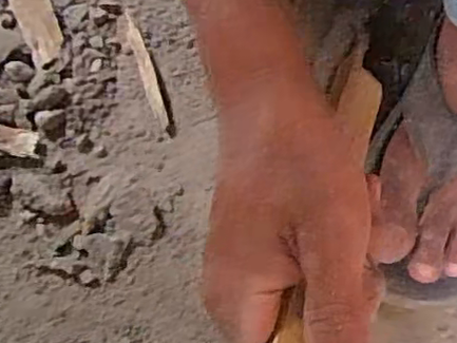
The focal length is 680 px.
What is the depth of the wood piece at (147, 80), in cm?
46.0
